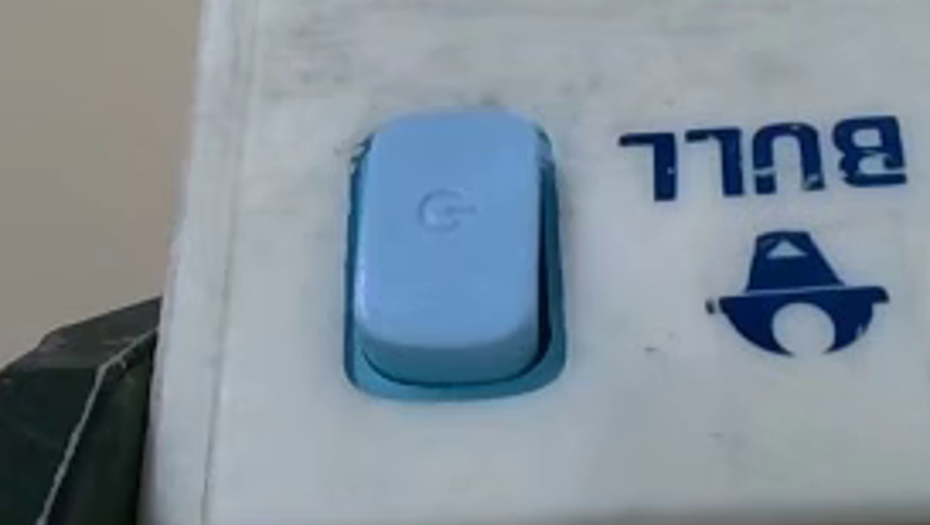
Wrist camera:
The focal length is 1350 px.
Planning a pinch grasp on the blue switch near 447,250: how wide is it? No need to be exact. Spell it out.
Answer: twelve millimetres
